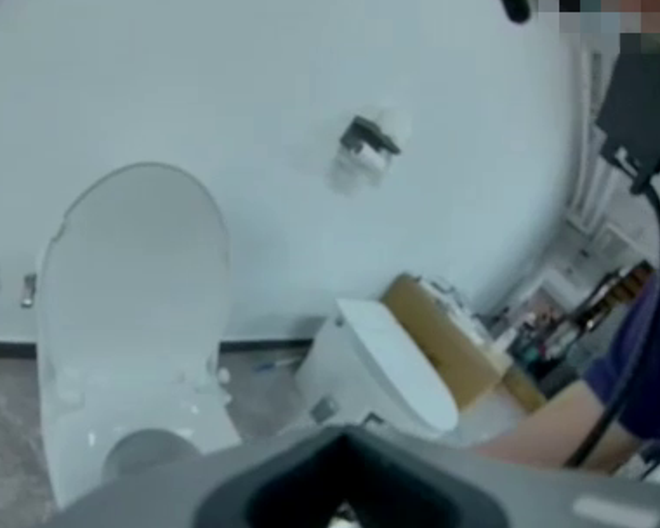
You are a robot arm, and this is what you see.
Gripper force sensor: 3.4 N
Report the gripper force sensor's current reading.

The gripper force sensor reads 3.4 N.

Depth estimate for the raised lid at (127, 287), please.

Roughly 39.3 centimeters.

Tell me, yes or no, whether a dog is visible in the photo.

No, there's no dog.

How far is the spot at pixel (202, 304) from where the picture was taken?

Roughly 49.7 centimeters.

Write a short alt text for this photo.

A wrist-camera view of a white toilet with its lid up, beside a white bin and a cardboard box.

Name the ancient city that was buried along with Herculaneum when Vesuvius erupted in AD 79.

Pompeii

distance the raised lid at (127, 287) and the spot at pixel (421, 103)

Roughly 102.1 centimeters.

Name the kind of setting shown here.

A bathroom or toilet area

